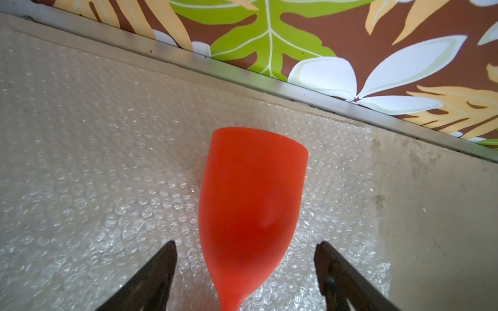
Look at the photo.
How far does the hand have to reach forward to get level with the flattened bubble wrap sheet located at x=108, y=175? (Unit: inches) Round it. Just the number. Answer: 3
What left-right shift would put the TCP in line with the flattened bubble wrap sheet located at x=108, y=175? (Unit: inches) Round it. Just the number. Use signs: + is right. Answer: -5
